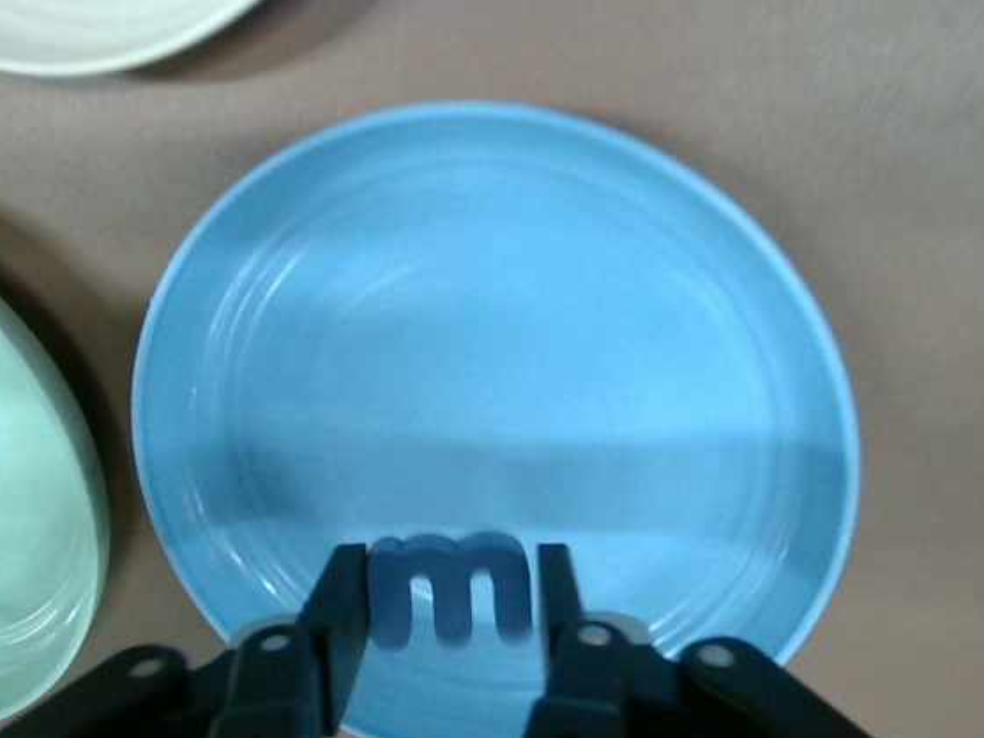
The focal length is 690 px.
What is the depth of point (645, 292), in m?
0.178
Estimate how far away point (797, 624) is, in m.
0.179
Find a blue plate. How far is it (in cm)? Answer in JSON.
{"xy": [635, 292], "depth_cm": 17.9}
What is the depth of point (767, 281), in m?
0.162
